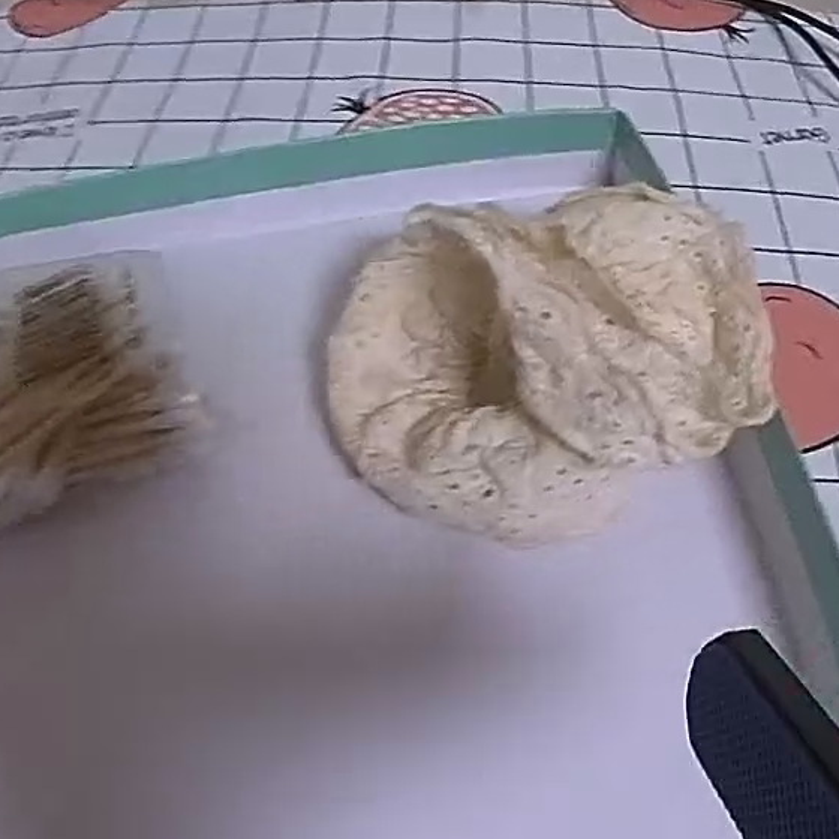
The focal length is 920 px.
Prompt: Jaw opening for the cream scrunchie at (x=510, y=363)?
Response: approximately 7.7 centimetres

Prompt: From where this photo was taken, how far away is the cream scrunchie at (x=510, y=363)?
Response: approximately 21.4 centimetres

